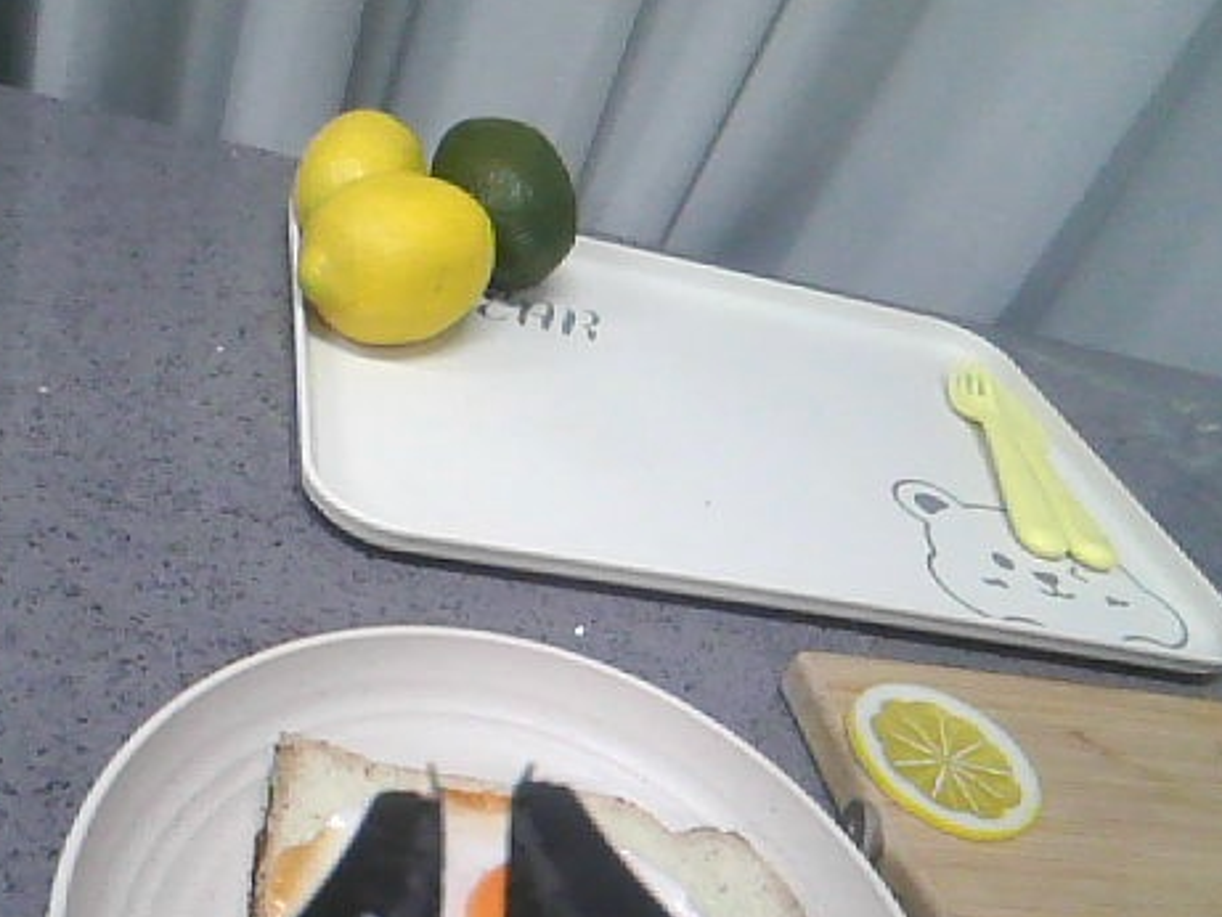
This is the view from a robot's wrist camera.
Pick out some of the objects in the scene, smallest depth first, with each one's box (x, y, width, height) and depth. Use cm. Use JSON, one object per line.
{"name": "lemon slice", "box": [846, 684, 196, 156], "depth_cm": 38.0}
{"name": "yellow lemon", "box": [297, 172, 199, 173], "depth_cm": 47.1}
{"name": "yellow lemon", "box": [294, 109, 133, 114], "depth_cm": 52.6}
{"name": "yellow plastic fork", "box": [946, 366, 122, 193], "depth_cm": 54.3}

